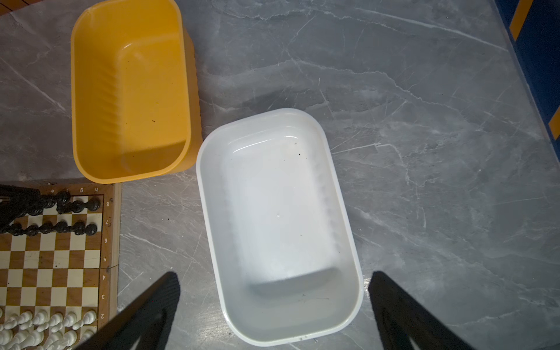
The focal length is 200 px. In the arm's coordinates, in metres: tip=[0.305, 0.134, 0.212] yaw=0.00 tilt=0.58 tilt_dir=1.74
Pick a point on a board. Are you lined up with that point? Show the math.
Board: at (59, 270)
Where the gripper would land: (286, 220)
Gap right in the image ≈ -0.345 m
Gap up in the image ≈ -0.070 m
Image right, in the arm's axes = (cos(yaw), sin(yaw)) = (cos(0.00), sin(0.00)) = (1.000, 0.000)
Image up, in the arm's axes = (-sin(yaw), cos(yaw)) = (0.000, 1.000)
Move = gap right · image right + gap up · image up = -0.345 · (1.000, 0.000) + (-0.070) · (0.000, 1.000) = (-0.345, -0.070) m
New position = tip + move = (0.305, 0.134) + (-0.345, -0.070) = (-0.040, 0.064) m
Length of the move = √((-0.345)² + (-0.070)²) = 0.352 m
Lined up (within 0.02 m)? 0.352 ≥ 0.02, so no
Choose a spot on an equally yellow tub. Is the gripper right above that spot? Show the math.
Equally yellow tub: at (137, 133)
Where the gripper would land: (286, 220)
Gap right in the image ≈ -0.244 m
Gap up in the image ≈ 0.131 m
Image right, in the arm's axes = (cos(yaw), sin(yaw)) = (cos(0.00), sin(0.00)) = (1.000, 0.000)
Image up, in the arm's axes = (-sin(yaw), cos(yaw)) = (0.000, 1.000)
Move = gap right · image right + gap up · image up = -0.244 · (1.000, 0.000) + 0.131 · (0.000, 1.000) = (-0.244, 0.131) m
New position = tip + move = (0.305, 0.134) + (-0.244, 0.131) = (0.061, 0.265) m
Length of the move = √((-0.244)² + 0.131²) = 0.277 m
Lined up (within 0.02 m)? 0.277 ≥ 0.02, so no
